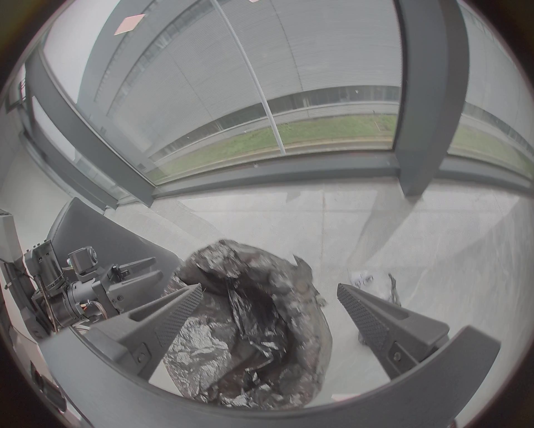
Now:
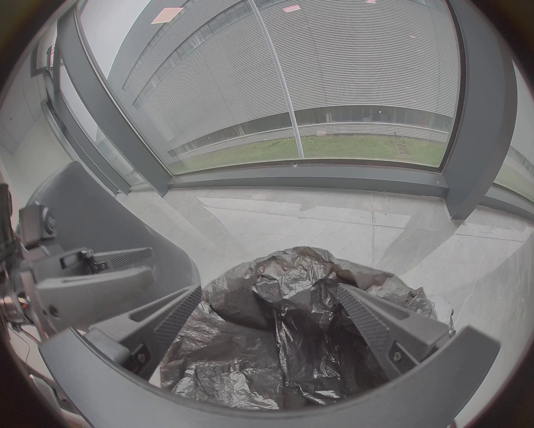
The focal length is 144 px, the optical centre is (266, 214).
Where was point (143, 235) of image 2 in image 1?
[138, 245]
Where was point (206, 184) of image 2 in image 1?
[186, 190]
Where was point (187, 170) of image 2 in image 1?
[168, 179]
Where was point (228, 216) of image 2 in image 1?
[207, 217]
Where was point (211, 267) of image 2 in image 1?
hidden
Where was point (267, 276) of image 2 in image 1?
[206, 259]
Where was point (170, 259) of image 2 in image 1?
[163, 261]
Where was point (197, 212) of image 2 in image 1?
[181, 217]
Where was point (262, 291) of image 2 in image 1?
[205, 267]
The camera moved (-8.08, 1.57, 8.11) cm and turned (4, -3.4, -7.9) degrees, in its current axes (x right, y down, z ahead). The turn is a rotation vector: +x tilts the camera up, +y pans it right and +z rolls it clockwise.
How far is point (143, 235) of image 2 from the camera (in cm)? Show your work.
Same point in image 1: (138, 245)
Lens distortion: too large to triangulate
Depth by eye: about 26.6 cm
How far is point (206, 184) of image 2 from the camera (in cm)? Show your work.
Same point in image 1: (186, 190)
Lens distortion: too large to triangulate
Depth by eye: about 69.8 cm
